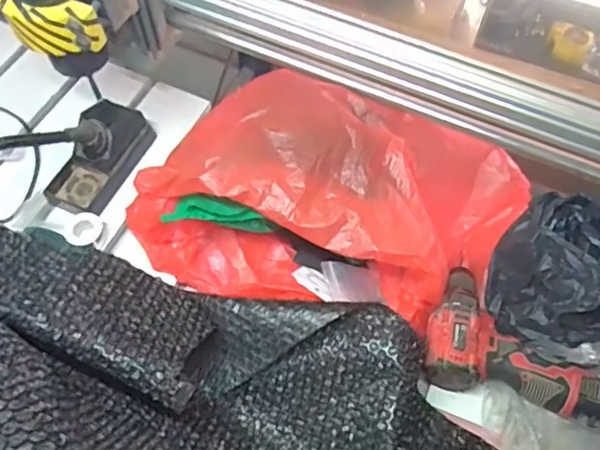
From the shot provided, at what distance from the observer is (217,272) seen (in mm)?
660

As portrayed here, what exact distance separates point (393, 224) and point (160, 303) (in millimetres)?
257

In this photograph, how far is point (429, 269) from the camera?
0.560 metres

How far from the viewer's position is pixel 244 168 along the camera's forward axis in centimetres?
61.0

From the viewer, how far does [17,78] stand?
0.823 metres

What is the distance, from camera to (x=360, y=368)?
0.562m

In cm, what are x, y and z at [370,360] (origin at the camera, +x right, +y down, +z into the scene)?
(7.3, 14.0, 56.1)

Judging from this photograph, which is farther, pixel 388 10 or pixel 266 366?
pixel 388 10

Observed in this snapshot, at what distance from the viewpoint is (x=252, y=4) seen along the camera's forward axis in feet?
2.307

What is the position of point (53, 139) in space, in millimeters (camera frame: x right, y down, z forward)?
(-281, -98, 635)

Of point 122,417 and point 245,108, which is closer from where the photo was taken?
point 122,417

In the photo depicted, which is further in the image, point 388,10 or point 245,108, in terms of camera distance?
point 388,10

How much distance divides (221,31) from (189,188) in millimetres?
271

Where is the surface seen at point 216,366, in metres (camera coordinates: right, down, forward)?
(-0.089, 0.151, 0.593)

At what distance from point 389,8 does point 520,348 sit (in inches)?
24.39

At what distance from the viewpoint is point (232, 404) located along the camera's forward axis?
1.919ft

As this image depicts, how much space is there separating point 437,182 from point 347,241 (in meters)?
0.185

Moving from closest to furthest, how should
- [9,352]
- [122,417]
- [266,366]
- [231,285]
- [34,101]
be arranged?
[9,352]
[122,417]
[266,366]
[231,285]
[34,101]

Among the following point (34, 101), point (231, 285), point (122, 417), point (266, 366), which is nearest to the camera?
point (122, 417)

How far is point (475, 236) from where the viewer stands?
2.235 ft

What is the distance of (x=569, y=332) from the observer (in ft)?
1.857

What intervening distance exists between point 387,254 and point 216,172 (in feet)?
0.638

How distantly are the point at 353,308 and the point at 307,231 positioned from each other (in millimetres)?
95
